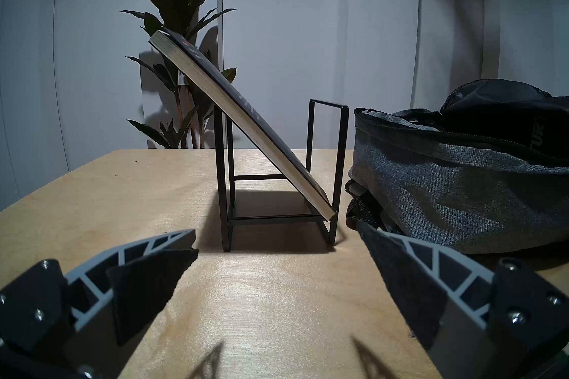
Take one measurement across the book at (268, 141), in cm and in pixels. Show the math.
Actual size ≈ 19.8 cm
Edge pixels: (158, 30), (329, 203)
Size in pixels = √((329 - 158)² + (203 - 30)²) = 243 px
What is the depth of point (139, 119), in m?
1.662
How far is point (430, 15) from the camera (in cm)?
164.3
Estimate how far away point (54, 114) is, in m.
1.543
